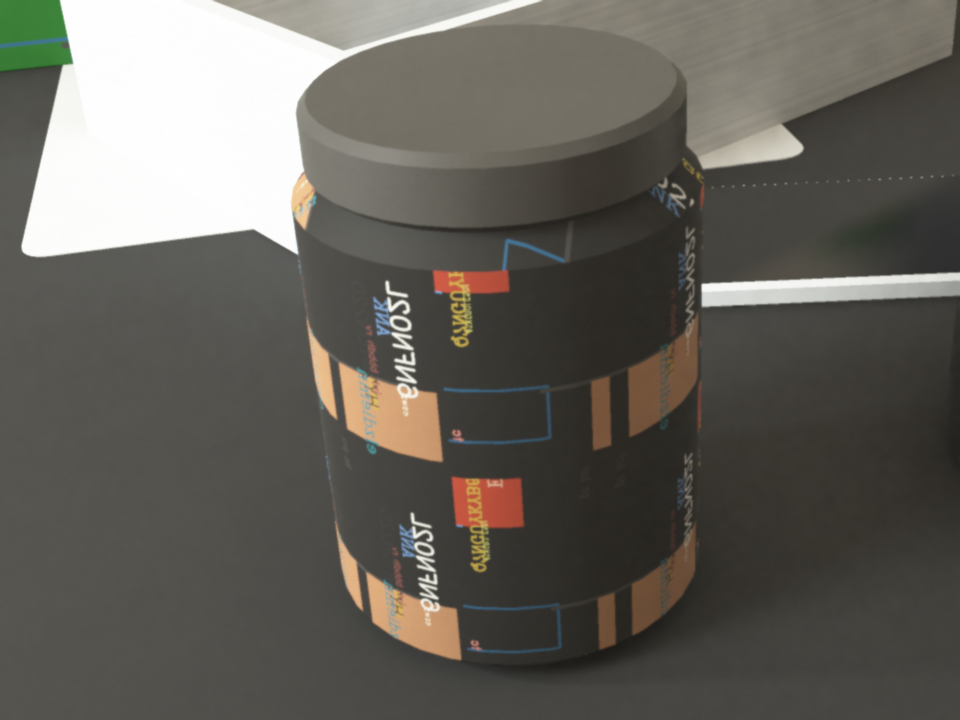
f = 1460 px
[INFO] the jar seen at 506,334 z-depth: 10.2 inches
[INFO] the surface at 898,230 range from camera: 17.9 inches
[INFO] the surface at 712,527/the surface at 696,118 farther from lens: the surface at 696,118
